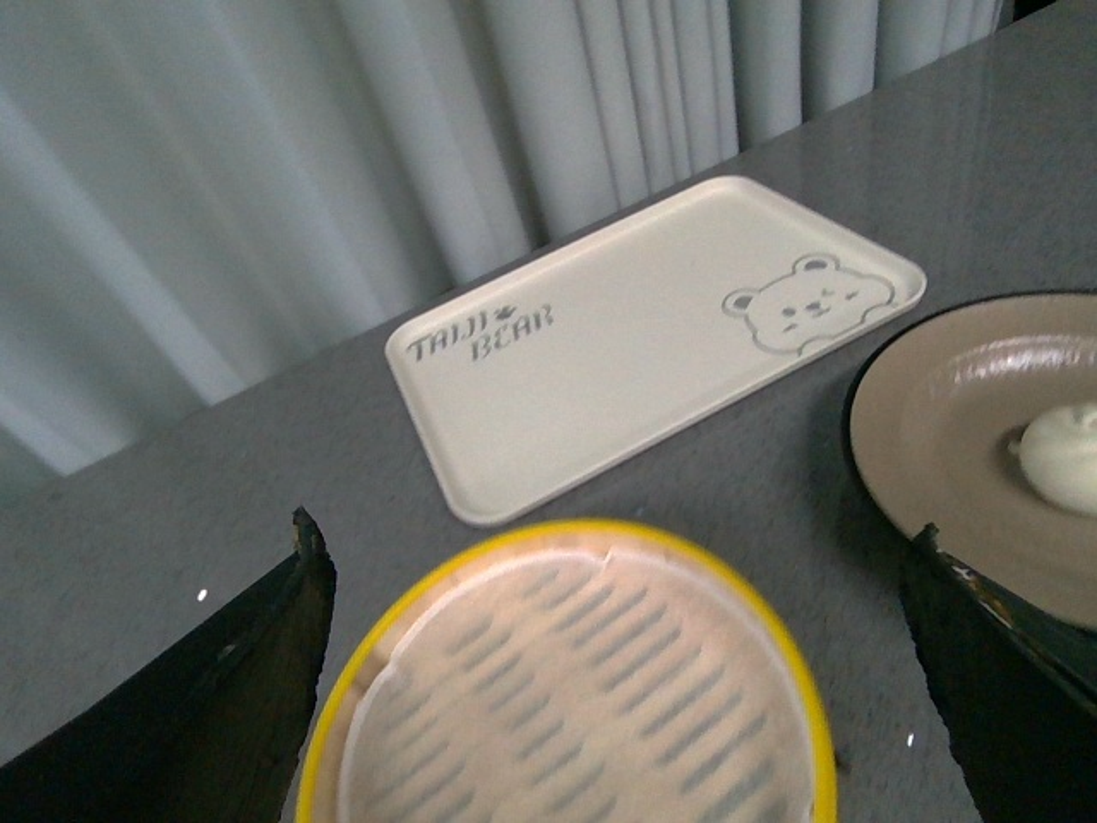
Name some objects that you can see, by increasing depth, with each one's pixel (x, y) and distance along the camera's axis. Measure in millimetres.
1. white garlic bulb: [1058, 451], 323 mm
2. round yellow-rimmed plate: [561, 671], 334 mm
3. brown round plate: [936, 415], 392 mm
4. white rectangular tray: [545, 376], 548 mm

